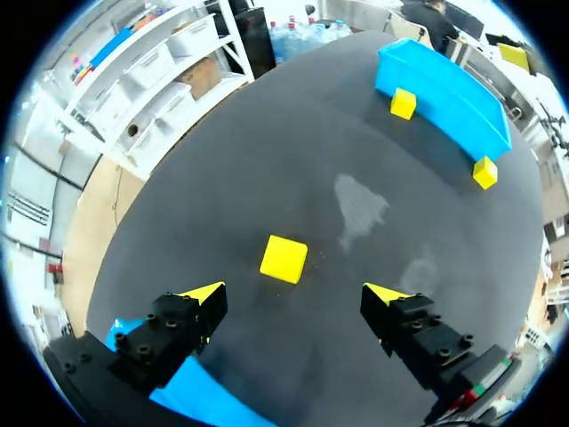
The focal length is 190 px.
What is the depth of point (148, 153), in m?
0.964
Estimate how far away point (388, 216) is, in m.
0.171
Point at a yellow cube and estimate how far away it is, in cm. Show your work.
Location: (285, 255)
Endpoints: (264, 253), (303, 265)
Span in the image = √((303 − 264)² + (265 − 253)²) = 41 px
Real span ≈ 3.2 cm
Depth = focal length × real span ÷ span in the image = 190 × 3.2 ÷ 41 = 14.8 cm
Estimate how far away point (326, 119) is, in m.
0.212
